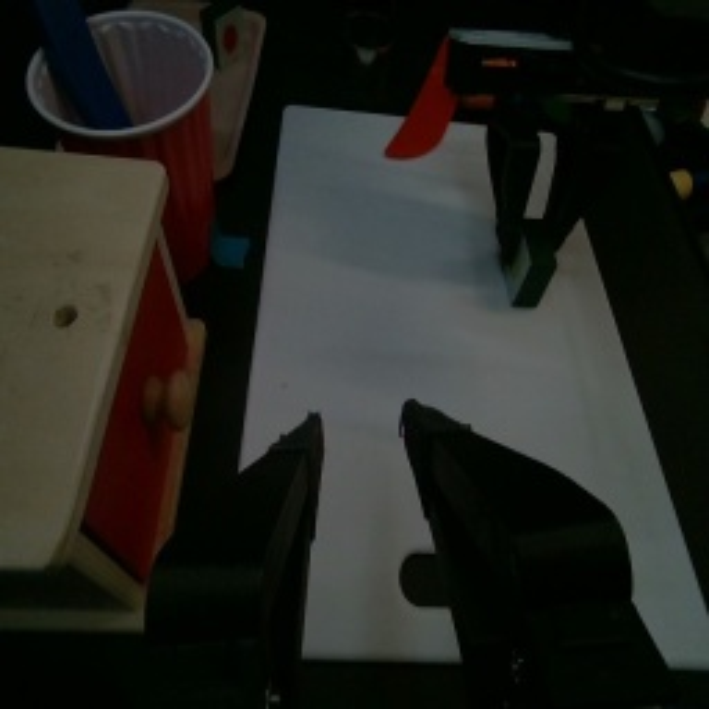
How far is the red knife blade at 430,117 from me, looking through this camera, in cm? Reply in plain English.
Measured from the camera, the red knife blade at 430,117 is 42.4 centimeters away.
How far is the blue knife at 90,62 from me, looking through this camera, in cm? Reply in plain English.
Measured from the camera, the blue knife at 90,62 is 24.5 centimeters away.
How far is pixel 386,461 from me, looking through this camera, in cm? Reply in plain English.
Measured from the camera, pixel 386,461 is 26.6 centimeters away.
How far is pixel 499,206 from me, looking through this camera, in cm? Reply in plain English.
Measured from the camera, pixel 499,206 is 30.3 centimeters away.
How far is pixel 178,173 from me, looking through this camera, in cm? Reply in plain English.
Measured from the camera, pixel 178,173 is 24.6 centimeters away.
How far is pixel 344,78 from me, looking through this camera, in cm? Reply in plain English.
Measured from the camera, pixel 344,78 is 45.1 centimeters away.
